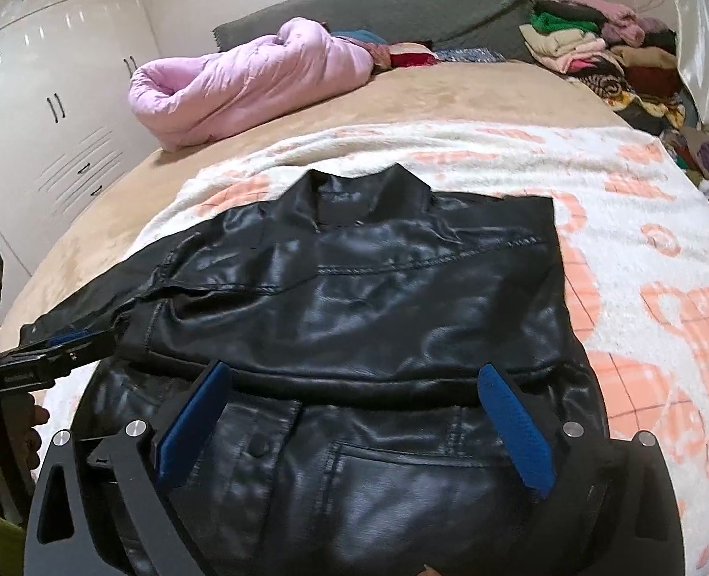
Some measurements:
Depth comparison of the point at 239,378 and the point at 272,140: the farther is the point at 272,140.
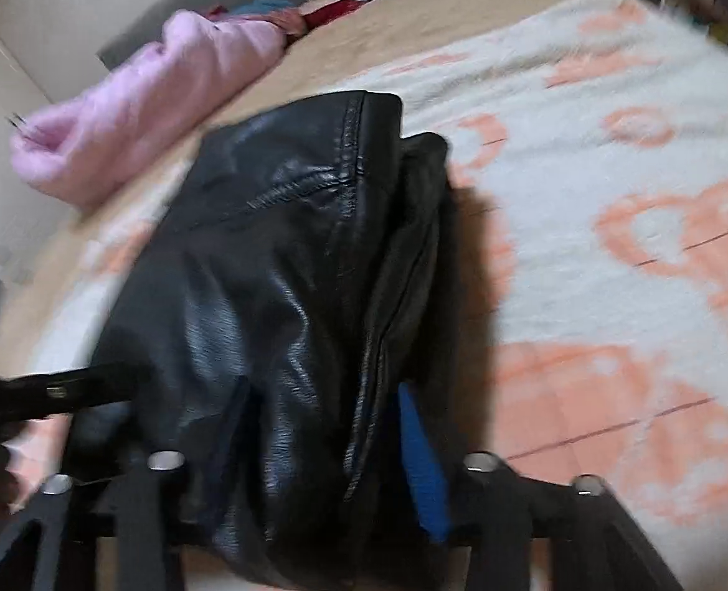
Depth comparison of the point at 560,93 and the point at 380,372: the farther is the point at 560,93.
